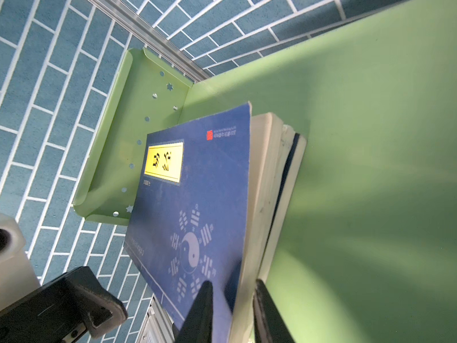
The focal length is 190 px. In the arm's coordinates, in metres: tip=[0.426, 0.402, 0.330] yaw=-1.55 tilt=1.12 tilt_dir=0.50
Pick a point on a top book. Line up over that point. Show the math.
Top book: pixel (188, 208)
Going straight down, the gripper lands at: (227, 290)
Offset right in the picture ≈ -0.034 m
Offset up in the picture ≈ 0.046 m
Picture right, in the arm's axes = (cos(yaw), sin(yaw)) = (cos(-1.55), sin(-1.55)) = (0.021, -1.000)
Picture up, in the arm's axes = (-sin(yaw), cos(yaw)) = (1.000, 0.021)
Move = offset right × picture right + offset up × picture up = -0.034 × (0.021, -1.000) + 0.046 × (1.000, 0.021) = (0.045, 0.035) m
Target = tip + move = (0.426, 0.402) + (0.045, 0.035) = (0.471, 0.437) m
Length of the move = √(0.045² + 0.035²) = 0.057 m
Lined up already (within 0.02 m)? 0.057 ≥ 0.02, so no
